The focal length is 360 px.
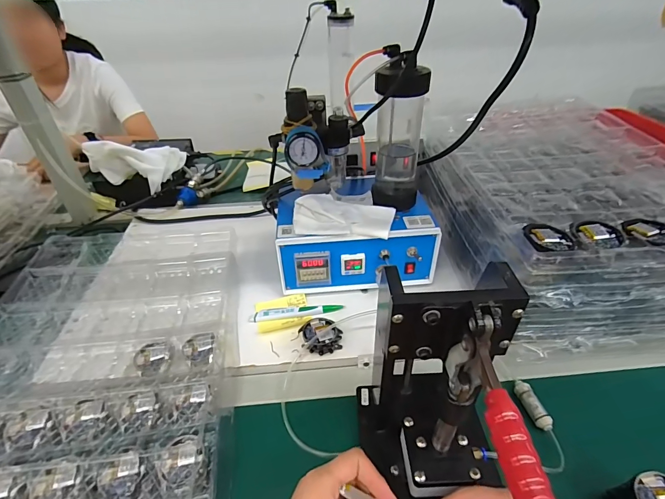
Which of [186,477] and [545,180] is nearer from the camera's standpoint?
[186,477]

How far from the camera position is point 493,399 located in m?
0.196

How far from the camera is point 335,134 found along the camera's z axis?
1.583ft

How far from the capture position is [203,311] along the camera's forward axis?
51.4 cm

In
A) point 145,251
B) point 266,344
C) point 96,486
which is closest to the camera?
point 96,486

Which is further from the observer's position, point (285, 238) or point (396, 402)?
point (285, 238)

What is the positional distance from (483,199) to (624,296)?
0.186 m

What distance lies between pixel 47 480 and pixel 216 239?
358 mm

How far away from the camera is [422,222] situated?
20.24 inches

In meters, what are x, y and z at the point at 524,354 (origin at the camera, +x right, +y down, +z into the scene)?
(0.237, 0.130, 0.442)

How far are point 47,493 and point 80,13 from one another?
48.87 inches

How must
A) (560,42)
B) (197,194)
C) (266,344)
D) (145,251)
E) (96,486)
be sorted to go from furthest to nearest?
1. (560,42)
2. (197,194)
3. (145,251)
4. (266,344)
5. (96,486)

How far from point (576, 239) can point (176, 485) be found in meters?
0.472

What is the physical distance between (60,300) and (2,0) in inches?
32.34

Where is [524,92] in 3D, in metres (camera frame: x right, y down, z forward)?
(0.884, -0.724, 1.647)

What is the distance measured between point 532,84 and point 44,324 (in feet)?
6.202

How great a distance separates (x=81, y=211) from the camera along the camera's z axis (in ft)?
2.482

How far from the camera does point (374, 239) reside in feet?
1.616

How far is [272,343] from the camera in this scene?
1.584 feet

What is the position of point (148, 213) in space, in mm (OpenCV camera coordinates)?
(-384, -76, 749)

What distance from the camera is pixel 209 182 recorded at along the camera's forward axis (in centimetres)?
88.4

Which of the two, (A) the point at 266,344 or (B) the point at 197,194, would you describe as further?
(B) the point at 197,194

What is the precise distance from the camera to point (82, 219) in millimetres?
764
